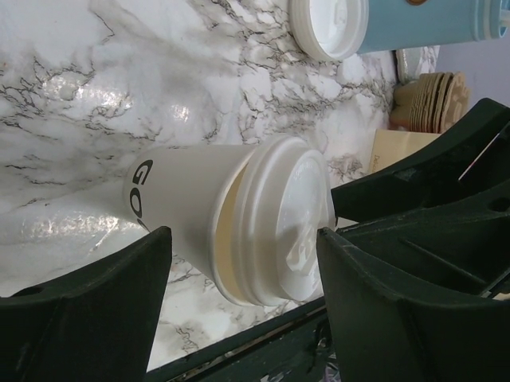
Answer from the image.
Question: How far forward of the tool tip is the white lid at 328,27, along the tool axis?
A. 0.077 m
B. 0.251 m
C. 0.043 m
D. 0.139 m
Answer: B

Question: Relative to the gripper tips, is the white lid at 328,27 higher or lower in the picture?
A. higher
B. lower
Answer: A

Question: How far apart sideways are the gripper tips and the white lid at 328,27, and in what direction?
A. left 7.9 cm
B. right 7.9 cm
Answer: B

